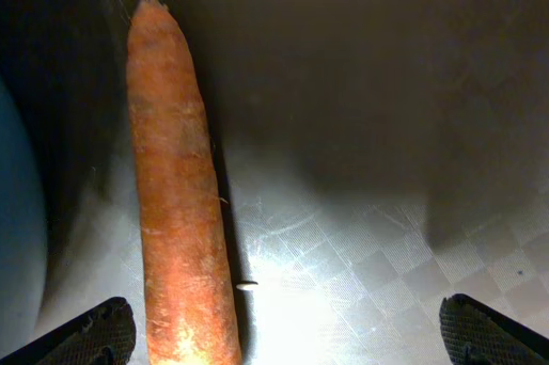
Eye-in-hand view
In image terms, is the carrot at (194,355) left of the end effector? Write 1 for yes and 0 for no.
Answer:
1
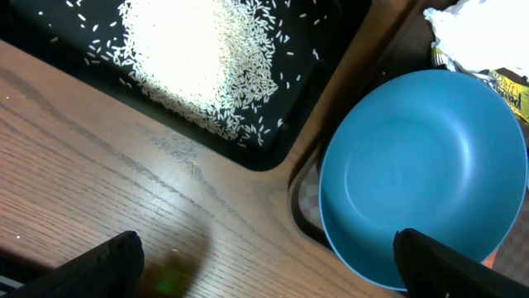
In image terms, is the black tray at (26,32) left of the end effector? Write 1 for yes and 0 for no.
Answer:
1
